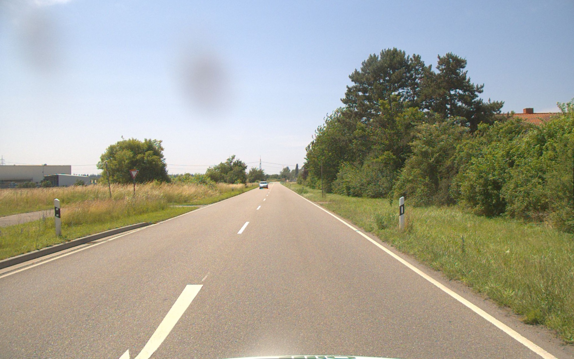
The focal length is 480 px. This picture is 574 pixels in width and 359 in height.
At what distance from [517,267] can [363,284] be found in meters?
3.11

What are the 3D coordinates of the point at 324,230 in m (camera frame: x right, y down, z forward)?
(1.02, 1.59, 14.89)

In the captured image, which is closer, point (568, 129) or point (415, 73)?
point (568, 129)

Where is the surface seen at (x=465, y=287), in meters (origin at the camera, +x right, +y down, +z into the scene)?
(2.50, 1.52, 6.94)

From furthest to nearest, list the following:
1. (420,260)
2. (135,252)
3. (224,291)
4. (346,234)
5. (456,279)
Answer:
(346,234) > (135,252) > (420,260) > (456,279) > (224,291)

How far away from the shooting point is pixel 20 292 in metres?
7.04

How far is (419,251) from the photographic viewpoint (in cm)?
987

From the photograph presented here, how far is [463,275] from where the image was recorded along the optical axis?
7.54 m

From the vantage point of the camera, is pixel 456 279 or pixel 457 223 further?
pixel 457 223

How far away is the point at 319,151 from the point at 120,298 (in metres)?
57.0

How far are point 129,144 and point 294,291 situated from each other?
44.8 meters

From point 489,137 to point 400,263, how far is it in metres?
14.3

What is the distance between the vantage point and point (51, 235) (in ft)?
43.5

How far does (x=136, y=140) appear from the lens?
49.2 m

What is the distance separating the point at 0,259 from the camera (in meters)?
9.49

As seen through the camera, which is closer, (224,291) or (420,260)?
(224,291)

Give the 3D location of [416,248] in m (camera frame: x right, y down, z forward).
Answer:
(2.63, 1.44, 10.14)

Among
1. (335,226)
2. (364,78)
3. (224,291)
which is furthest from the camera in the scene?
(364,78)

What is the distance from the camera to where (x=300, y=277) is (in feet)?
25.2

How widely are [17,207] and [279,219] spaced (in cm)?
1885

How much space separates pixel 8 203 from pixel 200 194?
16.0 metres

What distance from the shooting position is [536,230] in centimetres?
1368

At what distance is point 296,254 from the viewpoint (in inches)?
392
